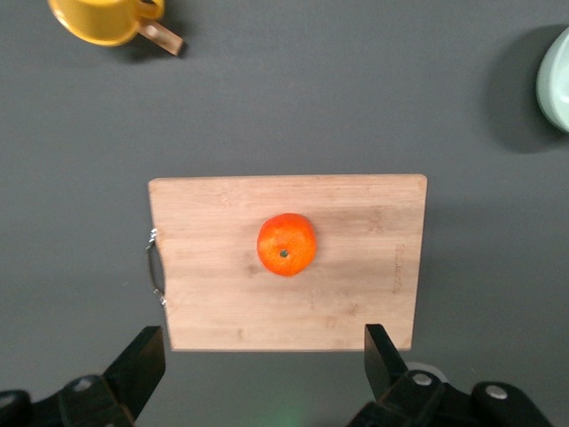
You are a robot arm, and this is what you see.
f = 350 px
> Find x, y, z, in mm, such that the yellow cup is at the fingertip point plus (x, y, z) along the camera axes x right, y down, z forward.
(-151, -235, 139)
